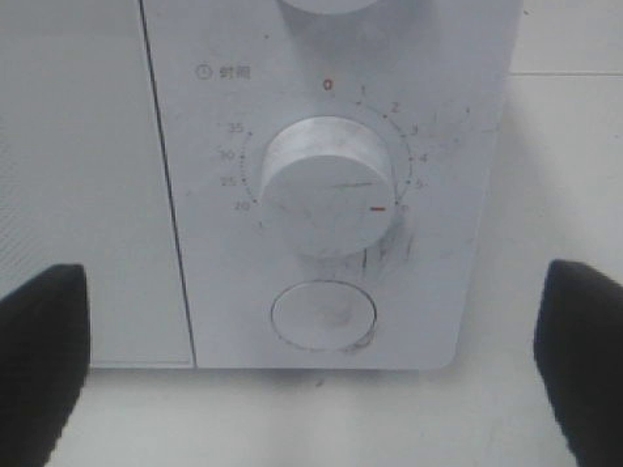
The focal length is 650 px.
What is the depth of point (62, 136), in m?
0.186
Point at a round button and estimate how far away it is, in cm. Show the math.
Position in the image: (323, 314)
Edges: (271, 315), (374, 315)
Size in pixels = 374 - 271 = 103 px
True size: about 3.5 cm
Depth = focal length * true size / size in pixels = 650 * 3.5 / 103 = 22.1 cm
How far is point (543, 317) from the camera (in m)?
0.119
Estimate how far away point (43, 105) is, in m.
0.180
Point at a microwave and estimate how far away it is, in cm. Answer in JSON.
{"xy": [202, 76], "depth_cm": 17.3}
